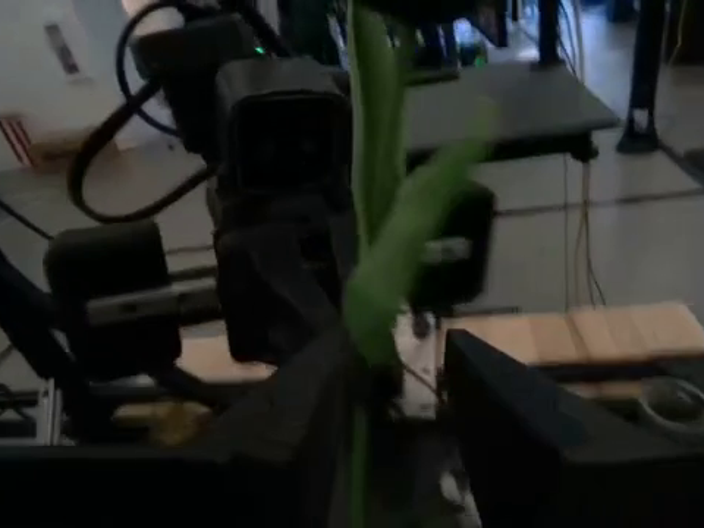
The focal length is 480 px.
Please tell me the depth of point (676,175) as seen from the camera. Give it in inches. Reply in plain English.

Point (676,175) appears at a camera distance of 102.7 in.

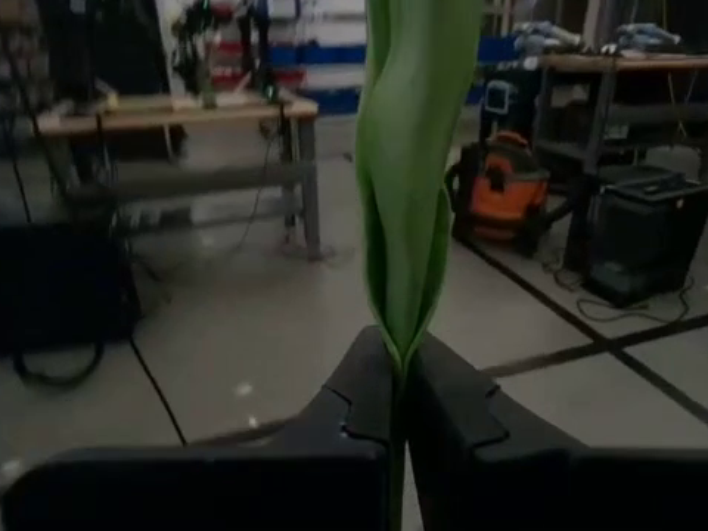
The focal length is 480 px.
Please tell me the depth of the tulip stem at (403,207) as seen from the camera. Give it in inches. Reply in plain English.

The tulip stem at (403,207) appears at a camera distance of 3.3 in.

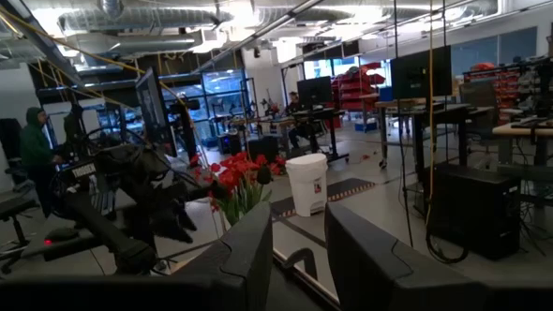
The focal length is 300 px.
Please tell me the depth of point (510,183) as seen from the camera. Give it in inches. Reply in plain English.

Point (510,183) appears at a camera distance of 81.0 in.

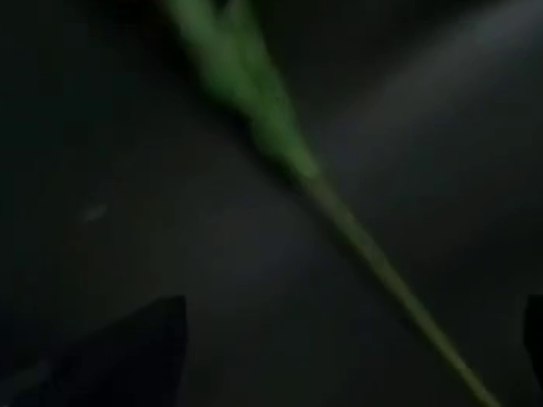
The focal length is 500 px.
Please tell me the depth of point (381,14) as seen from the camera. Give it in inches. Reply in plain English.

Point (381,14) appears at a camera distance of 12.0 in.

